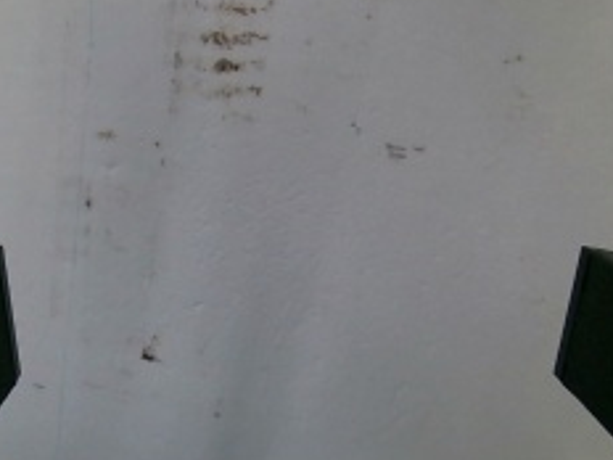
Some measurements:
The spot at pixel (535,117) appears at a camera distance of 25.2 centimetres.
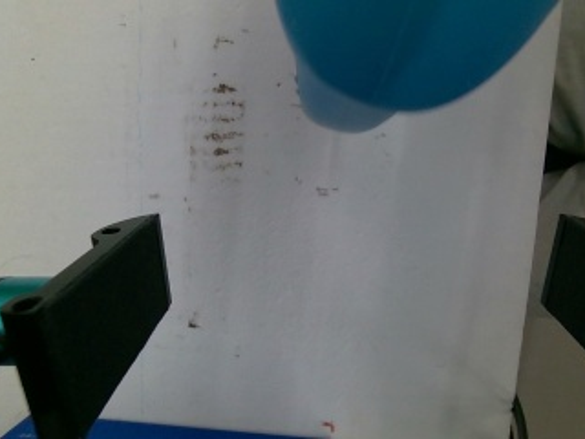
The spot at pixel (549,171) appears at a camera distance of 47.9 centimetres.
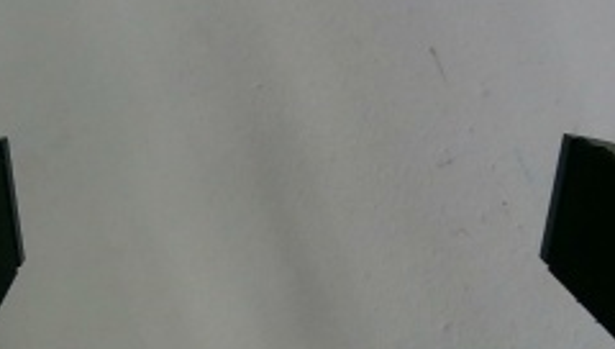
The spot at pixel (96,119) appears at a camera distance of 21.6 centimetres.
